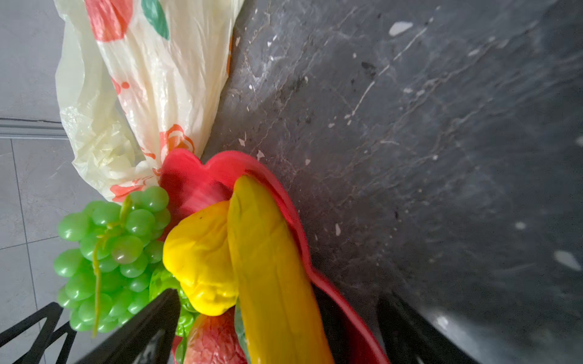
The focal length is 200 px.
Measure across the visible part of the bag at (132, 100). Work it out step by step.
True span ≈ 15.7 cm
Endpoints: (58, 100), (218, 100)
Apparent span = 218 - 58 = 160 px
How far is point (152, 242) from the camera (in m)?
0.177
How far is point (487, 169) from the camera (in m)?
0.082
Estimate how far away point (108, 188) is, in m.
0.233
